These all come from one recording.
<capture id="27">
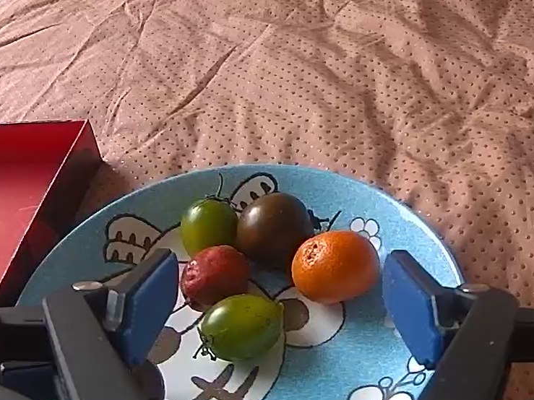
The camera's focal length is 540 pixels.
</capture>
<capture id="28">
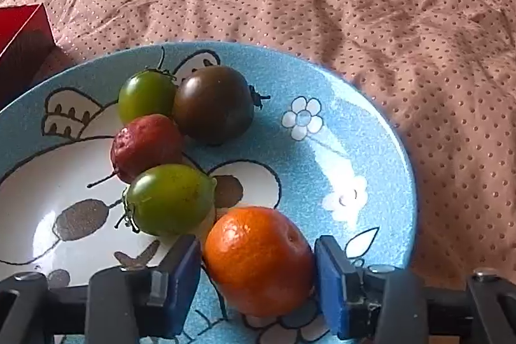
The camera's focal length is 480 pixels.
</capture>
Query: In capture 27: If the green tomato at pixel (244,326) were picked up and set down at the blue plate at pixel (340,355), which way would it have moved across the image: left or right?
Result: right
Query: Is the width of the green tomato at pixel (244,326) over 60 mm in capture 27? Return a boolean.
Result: false
